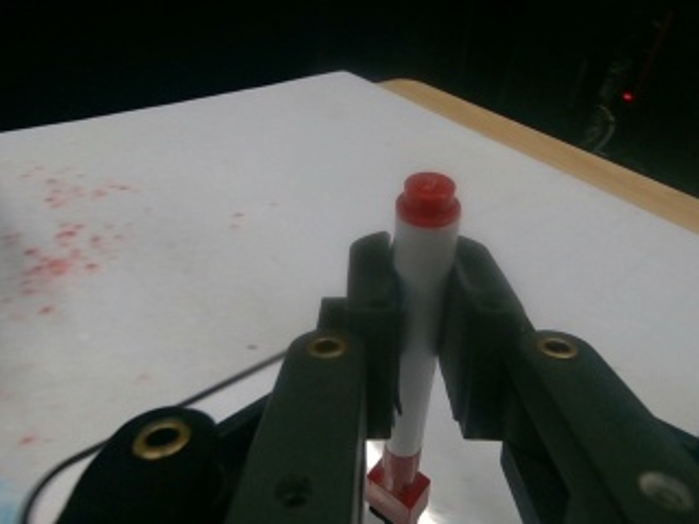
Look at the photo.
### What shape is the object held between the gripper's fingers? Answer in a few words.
A long, thin cylinder

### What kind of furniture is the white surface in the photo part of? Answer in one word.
Table

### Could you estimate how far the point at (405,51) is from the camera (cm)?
113

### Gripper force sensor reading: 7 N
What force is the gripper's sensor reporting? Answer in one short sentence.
The gripper's force sensor reads 7 N.

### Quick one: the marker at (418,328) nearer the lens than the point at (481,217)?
Yes

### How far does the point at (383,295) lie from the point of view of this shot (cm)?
8

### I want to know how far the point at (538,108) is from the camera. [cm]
143

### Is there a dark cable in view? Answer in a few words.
Yes, there is one.

